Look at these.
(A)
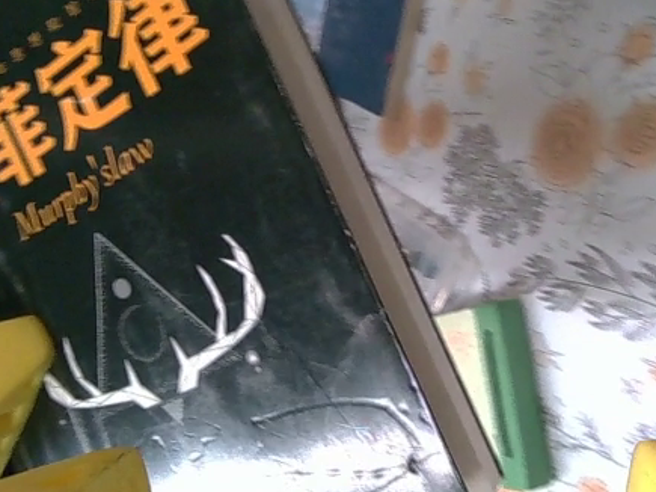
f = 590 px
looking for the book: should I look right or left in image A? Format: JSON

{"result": "left"}

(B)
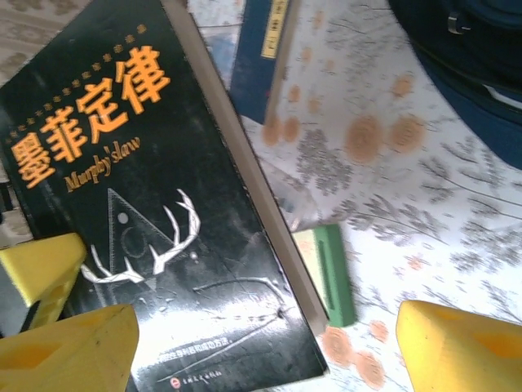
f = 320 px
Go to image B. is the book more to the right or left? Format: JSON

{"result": "left"}

